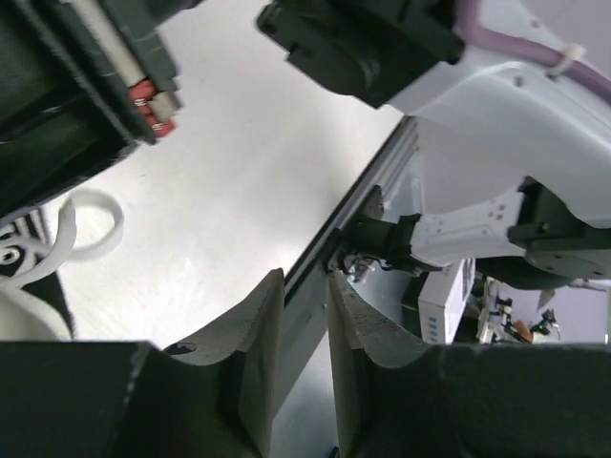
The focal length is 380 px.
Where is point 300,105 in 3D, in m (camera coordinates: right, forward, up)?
(-0.009, 0.443, 0.153)

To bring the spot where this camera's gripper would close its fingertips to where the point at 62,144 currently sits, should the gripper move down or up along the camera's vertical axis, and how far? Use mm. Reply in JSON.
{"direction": "up", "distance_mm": 47}

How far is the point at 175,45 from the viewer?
293 millimetres

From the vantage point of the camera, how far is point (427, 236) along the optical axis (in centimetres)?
47.6

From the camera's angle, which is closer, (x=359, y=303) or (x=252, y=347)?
(x=252, y=347)

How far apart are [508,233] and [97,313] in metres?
0.353

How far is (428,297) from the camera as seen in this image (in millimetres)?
894

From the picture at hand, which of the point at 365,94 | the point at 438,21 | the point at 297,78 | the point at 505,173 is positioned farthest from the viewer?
the point at 505,173

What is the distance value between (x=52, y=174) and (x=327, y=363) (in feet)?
1.933

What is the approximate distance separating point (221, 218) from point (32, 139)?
254mm

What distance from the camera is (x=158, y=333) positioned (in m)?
0.337

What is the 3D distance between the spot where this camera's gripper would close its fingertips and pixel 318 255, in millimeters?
396

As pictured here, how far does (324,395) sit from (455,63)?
615 mm

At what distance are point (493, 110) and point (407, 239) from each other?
1.116 feet

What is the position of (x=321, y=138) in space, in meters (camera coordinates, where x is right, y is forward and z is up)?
(0.018, 0.496, 0.127)

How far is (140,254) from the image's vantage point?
1.002ft

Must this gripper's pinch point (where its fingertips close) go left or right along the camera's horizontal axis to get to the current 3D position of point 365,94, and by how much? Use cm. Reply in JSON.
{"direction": "right", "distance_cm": 3.2}

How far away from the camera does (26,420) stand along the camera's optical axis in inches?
1.17

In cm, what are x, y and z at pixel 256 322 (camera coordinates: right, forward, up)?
(-1.3, 9.1, -2.1)

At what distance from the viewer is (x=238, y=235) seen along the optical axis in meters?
0.399

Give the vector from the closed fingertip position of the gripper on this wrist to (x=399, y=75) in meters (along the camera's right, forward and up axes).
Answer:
(0.046, 0.029, 0.093)

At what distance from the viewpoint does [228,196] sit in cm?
37.5

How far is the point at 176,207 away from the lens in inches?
12.80

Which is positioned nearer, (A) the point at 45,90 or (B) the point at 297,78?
(A) the point at 45,90

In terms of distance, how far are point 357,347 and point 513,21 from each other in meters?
0.192

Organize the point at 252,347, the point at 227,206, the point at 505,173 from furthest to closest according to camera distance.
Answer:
1. the point at 505,173
2. the point at 227,206
3. the point at 252,347
